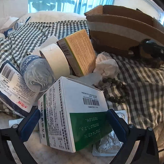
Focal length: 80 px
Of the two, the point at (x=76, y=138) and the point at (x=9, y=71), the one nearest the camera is the point at (x=76, y=138).
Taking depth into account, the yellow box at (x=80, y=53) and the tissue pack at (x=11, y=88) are 0.15 m apart.
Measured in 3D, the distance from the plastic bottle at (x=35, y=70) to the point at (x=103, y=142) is 0.16 m.
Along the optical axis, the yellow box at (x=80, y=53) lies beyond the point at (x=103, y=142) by 0.05 m.
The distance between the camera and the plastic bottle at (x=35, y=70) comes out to 0.11 m.
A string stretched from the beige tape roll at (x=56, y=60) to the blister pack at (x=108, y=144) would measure 0.17 m.
